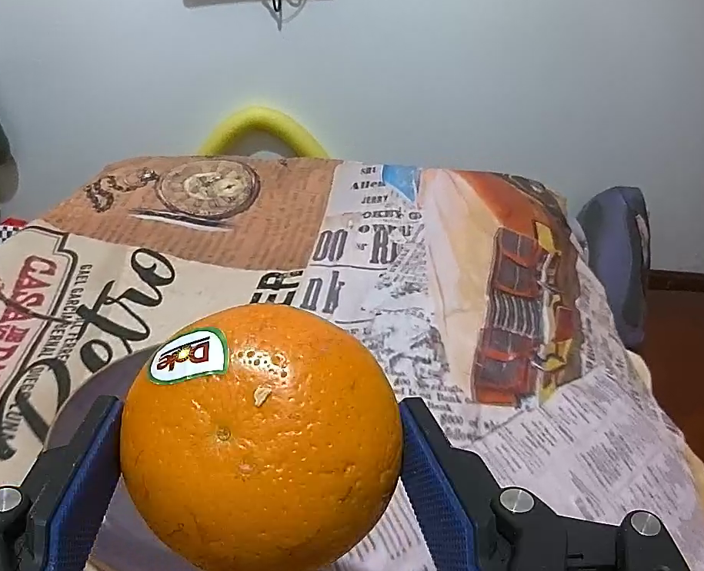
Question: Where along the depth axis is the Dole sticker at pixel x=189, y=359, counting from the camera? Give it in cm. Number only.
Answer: 9.2

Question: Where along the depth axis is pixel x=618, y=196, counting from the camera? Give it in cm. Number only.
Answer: 120.7

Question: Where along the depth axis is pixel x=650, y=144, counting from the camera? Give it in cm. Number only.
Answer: 126.7

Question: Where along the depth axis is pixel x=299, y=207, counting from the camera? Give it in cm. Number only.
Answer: 55.4

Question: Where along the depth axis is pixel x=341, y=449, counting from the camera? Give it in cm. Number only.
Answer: 8.7

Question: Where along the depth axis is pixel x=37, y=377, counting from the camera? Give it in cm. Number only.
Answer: 30.2

